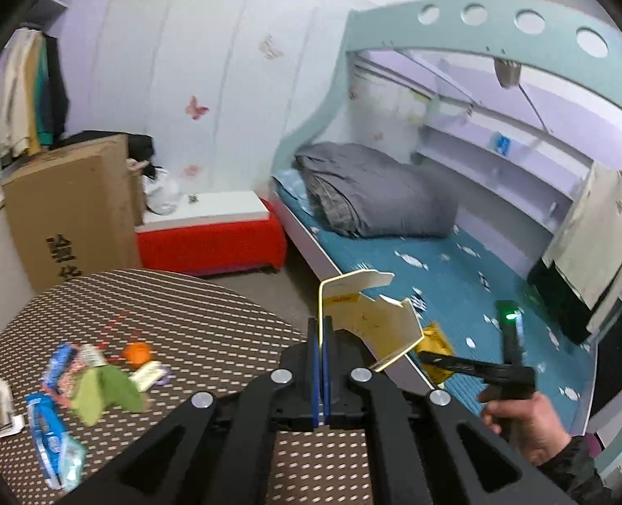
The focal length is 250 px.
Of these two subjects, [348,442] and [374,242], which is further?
[374,242]

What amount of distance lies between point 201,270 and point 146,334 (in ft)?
3.436

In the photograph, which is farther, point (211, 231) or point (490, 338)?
point (211, 231)

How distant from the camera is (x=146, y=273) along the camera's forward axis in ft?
1.100

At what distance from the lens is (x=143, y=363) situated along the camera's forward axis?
0.698ft

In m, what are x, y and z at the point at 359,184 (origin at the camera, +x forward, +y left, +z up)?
(1.099, -0.216, 0.309)

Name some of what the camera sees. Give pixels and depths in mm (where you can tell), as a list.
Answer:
- cardboard box (68, 208)
- round table (190, 315): 296 mm
- bed (458, 274): 1066 mm

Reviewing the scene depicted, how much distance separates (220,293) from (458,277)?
42.90 inches

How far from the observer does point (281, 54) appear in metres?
1.064

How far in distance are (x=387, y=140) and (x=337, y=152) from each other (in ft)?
1.926

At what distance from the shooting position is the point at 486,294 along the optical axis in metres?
0.969

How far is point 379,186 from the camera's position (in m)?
1.124

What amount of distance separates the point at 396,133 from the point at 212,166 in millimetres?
1320

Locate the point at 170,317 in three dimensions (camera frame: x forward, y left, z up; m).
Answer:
(0.285, 0.184, -0.083)

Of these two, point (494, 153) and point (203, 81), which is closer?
point (203, 81)

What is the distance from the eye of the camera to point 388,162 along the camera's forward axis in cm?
142.0

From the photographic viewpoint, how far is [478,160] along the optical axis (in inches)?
53.21

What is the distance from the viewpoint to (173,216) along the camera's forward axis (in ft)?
3.552
